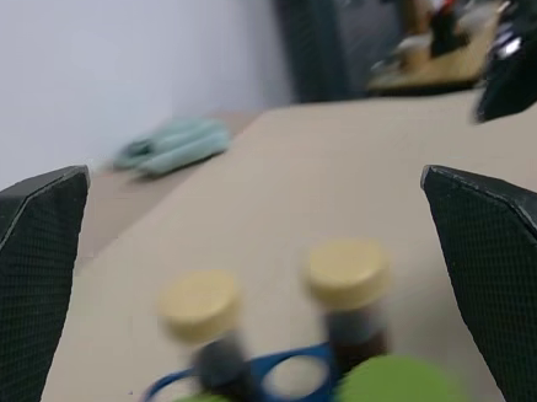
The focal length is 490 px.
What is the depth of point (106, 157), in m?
0.768
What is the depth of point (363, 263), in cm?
19.5
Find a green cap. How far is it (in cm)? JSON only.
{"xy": [392, 394], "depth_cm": 13.4}
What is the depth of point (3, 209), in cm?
7.3
